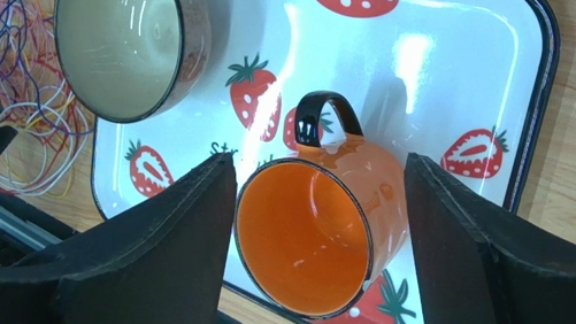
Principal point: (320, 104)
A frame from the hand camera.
Question: Determine the vector, in inches, from the camera's origin to the orange mug, with components along x right, y down, z forward.
Answer: 0.0, 3.1, 13.7

